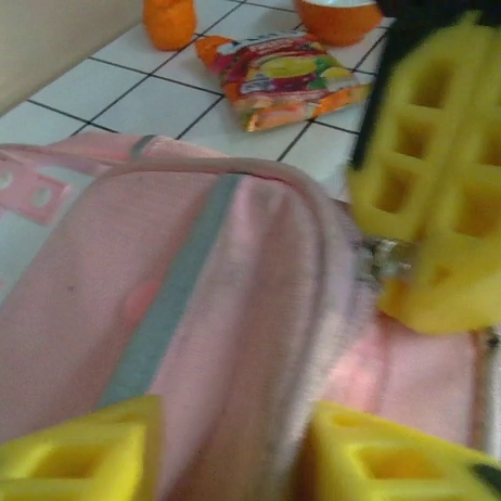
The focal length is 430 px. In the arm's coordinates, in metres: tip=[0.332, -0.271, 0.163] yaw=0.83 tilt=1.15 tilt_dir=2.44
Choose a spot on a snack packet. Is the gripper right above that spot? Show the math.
Snack packet: at (284, 74)
Going straight down, the gripper lands at: (228, 418)
Error right in the picture ≈ 0.047 m
Error up in the picture ≈ 0.353 m
Picture right, in the arm's axes = (cos(yaw), sin(yaw)) = (cos(0.83), sin(0.83)) = (0.675, 0.738)
Picture up, in the arm's axes = (-sin(yaw), cos(yaw)) = (-0.738, 0.675)
Move = error right × picture right + error up × picture up = 0.047 × (0.675, 0.738) + 0.353 × (-0.738, 0.675) = (-0.229, 0.273) m
Goal = tip + move = (0.332, -0.271) + (-0.229, 0.273) = (0.103, 0.002) m
Length of the move = √((-0.229)² + 0.273²) = 0.356 m
Lined up (within 0.02 m)? 0.356 ≥ 0.02, so no
